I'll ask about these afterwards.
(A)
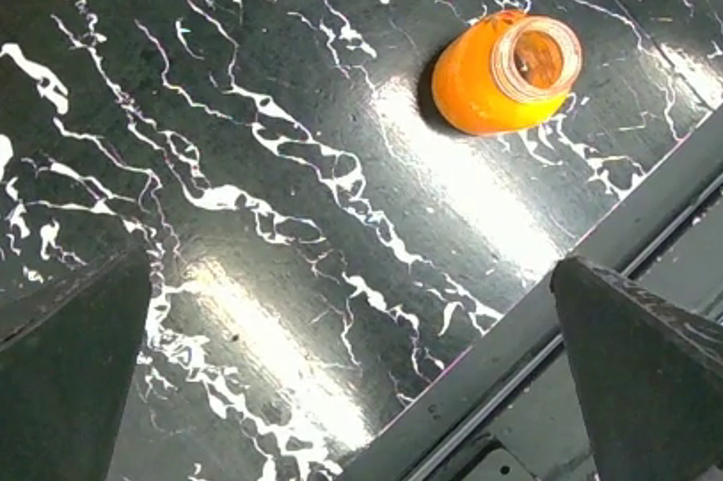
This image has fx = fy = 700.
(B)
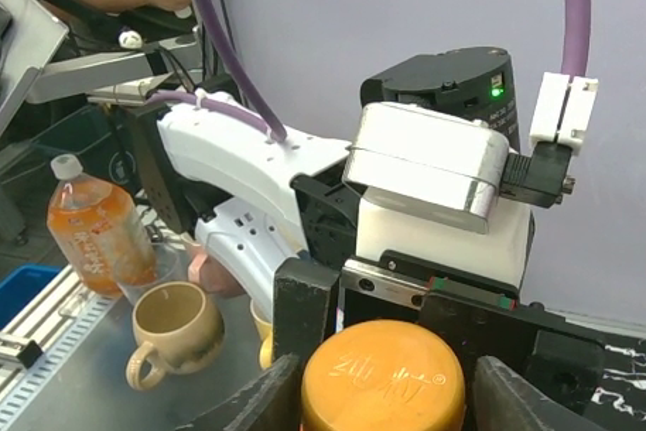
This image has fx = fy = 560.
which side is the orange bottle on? Left
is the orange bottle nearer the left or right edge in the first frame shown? Right
